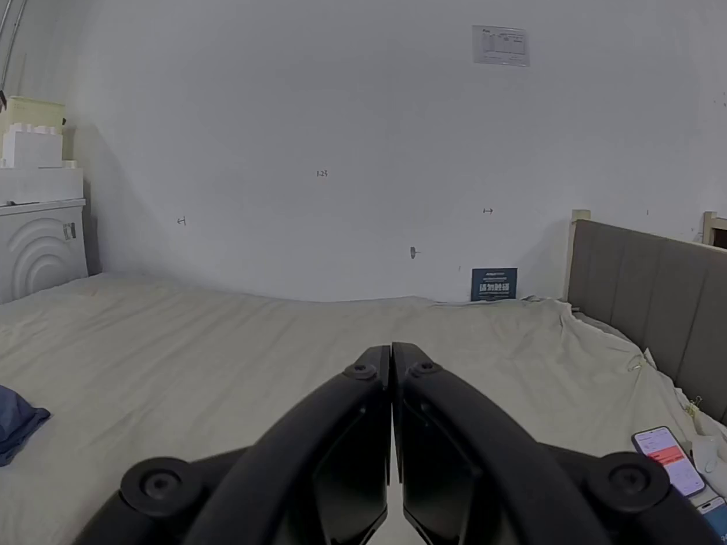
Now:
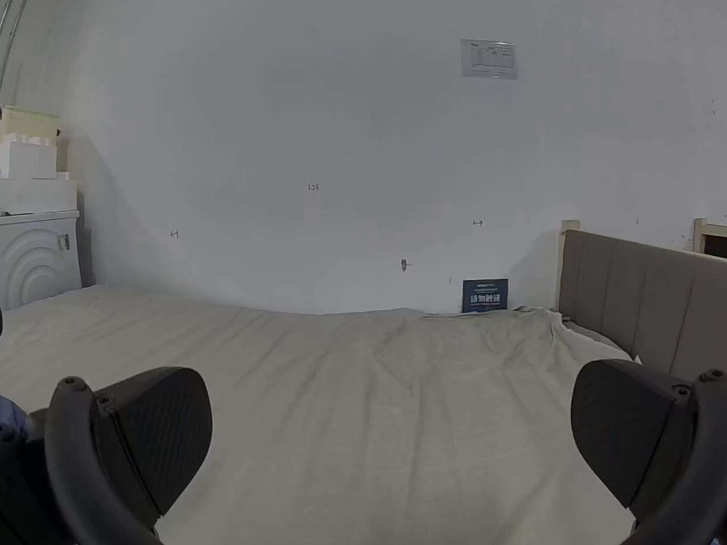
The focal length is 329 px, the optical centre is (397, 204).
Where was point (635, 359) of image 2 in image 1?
[645, 352]
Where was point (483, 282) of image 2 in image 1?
[492, 270]
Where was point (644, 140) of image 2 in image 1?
[655, 131]
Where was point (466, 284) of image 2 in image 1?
[475, 273]
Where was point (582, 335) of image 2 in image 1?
[592, 326]
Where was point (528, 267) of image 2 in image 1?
[538, 256]
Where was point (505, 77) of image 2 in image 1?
[516, 65]
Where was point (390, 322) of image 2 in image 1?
[399, 310]
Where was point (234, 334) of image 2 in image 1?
[241, 322]
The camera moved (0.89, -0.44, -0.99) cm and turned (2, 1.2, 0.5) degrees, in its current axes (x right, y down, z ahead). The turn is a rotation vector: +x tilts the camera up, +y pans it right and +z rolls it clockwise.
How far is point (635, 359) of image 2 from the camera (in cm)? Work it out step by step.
In image 1: (645, 352)
Lens distortion: too large to triangulate
Estimated depth ≈ 58.3 cm
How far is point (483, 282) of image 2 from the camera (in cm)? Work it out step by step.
In image 1: (492, 270)
Lens distortion: small
Corrected for the turn = (492, 270) rotated by (-2, -1.2, -0.5) degrees = (486, 281)
Shift in x = 486 - 483 = 3 px, too small to triangulate
Estimated depth ≈ 119.5 cm
